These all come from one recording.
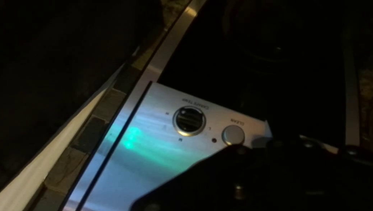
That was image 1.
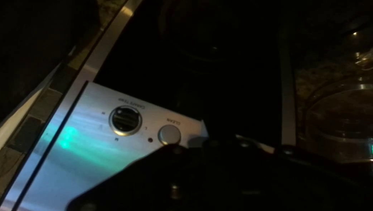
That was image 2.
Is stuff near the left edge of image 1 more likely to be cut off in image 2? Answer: yes
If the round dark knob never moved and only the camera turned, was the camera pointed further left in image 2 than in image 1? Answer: no
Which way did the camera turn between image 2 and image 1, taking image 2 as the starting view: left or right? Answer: left
